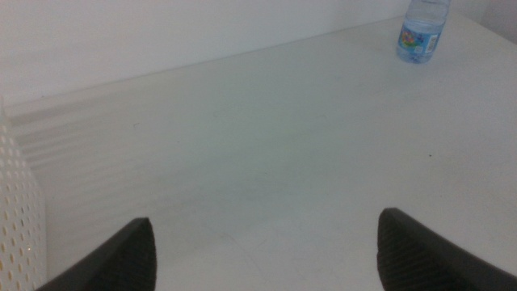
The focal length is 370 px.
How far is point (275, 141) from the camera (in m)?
0.526
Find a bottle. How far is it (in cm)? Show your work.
Position in the image: (426, 14)
Opposite edges: (403, 23), (439, 34)
Span in the image = √((439 - 403)² + (34 - 23)²) = 38 px
Physical span ≈ 6.1 cm
Depth = focal length × physical span / span in the image = 370 × 6.1 / 38 = 59.4 cm
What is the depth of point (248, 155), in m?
0.504
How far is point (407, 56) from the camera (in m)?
0.655
